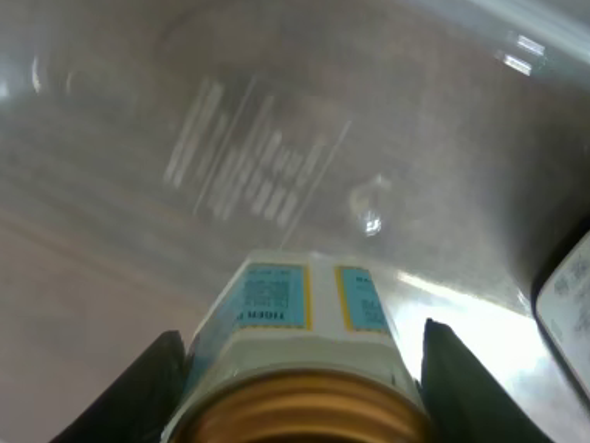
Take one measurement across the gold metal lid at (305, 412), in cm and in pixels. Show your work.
Physical span: about 3.1 cm
Edges: (197, 412), (421, 412)
Span in the image = 421 - 197 = 224 px
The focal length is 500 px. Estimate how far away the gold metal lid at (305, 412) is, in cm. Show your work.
Depth = focal length * physical span / span in the image = 500 * 3.1 / 224 = 6.9 cm
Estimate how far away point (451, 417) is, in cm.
7.0
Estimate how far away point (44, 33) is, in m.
0.141
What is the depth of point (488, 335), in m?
0.164
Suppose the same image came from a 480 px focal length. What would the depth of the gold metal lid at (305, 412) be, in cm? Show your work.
Depth = focal length * physical span / span in the image = 480 * 3.1 / 224 = 6.6 cm
